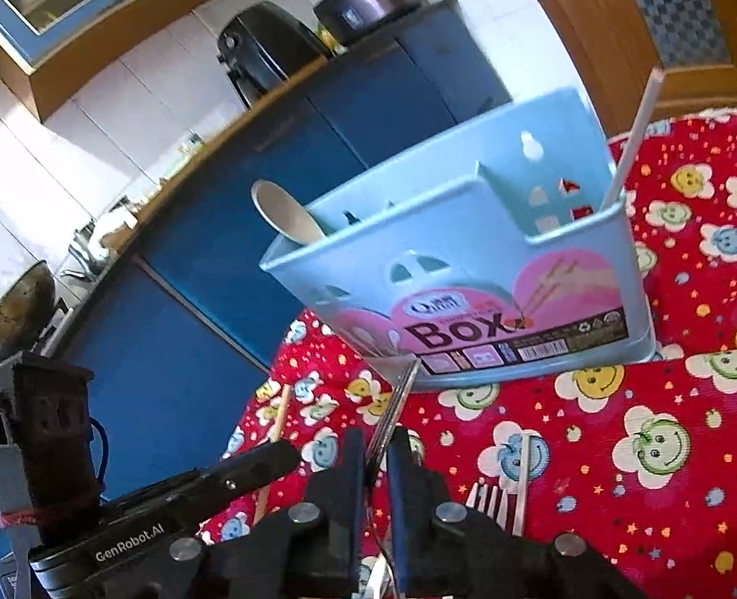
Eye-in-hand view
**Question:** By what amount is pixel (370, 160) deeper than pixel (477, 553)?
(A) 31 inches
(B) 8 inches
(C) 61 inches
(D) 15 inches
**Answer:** A

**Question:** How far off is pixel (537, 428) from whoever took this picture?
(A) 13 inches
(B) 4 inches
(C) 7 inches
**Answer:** C

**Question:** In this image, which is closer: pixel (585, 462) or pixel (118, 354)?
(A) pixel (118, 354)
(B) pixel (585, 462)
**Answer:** B

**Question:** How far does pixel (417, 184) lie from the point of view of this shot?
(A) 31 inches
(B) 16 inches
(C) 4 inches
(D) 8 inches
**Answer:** D

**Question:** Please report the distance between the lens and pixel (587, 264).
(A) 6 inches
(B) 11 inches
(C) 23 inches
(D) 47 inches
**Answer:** A

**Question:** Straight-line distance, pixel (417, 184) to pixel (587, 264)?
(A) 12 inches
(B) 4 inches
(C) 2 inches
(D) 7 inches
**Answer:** B

